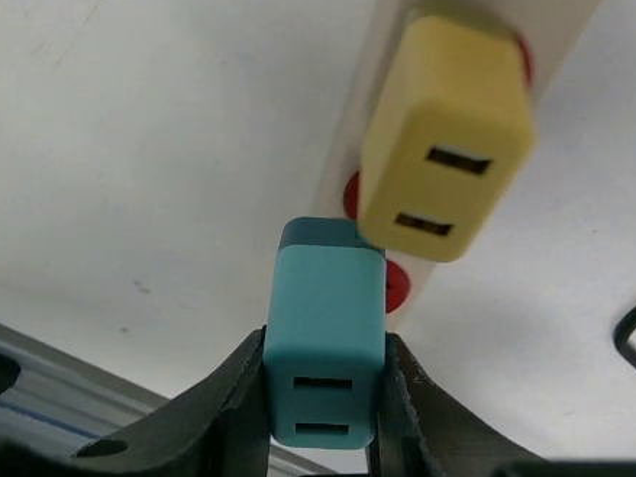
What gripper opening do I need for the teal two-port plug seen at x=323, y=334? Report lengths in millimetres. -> 25 mm
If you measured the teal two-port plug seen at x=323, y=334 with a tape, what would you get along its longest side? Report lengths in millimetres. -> 55 mm
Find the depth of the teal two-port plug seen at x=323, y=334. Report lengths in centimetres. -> 12.2 cm
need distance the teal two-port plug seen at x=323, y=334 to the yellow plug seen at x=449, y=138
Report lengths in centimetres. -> 4.8 cm
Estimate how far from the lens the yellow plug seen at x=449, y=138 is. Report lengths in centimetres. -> 10.5 cm
